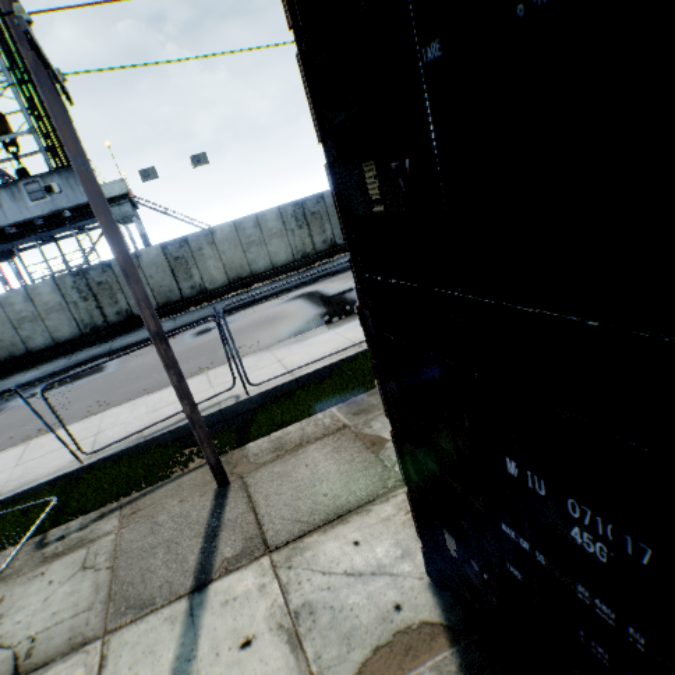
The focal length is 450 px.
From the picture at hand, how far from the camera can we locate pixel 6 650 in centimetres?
499

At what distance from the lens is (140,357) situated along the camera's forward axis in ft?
55.5

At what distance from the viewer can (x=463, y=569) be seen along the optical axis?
3649mm

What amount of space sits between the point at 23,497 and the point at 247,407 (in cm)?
492

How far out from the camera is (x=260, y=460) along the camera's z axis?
748 cm

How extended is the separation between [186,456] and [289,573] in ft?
13.7

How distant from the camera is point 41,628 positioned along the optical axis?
5183 mm

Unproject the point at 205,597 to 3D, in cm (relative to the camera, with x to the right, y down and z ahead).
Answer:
(-156, 307, 502)

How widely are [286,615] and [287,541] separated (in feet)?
3.46

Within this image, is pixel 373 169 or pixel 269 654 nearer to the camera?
pixel 373 169

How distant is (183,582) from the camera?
532cm

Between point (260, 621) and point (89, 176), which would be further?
point (89, 176)

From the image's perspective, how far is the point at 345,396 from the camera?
9059mm

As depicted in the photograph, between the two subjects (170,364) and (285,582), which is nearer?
(285,582)

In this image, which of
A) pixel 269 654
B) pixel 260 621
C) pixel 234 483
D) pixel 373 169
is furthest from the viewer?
pixel 234 483

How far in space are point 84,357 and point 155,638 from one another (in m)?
16.8

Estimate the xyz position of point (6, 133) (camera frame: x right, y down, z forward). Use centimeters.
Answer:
(-1925, -1175, 2555)

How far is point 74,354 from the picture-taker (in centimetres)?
1981

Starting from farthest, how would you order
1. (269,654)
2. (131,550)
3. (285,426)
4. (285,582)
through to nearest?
(285,426) → (131,550) → (285,582) → (269,654)

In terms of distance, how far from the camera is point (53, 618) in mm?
5281

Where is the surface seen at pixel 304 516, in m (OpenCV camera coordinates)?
(-0.46, 2.44, 5.90)

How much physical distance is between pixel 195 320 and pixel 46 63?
50.2 ft

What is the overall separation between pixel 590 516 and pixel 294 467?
547cm
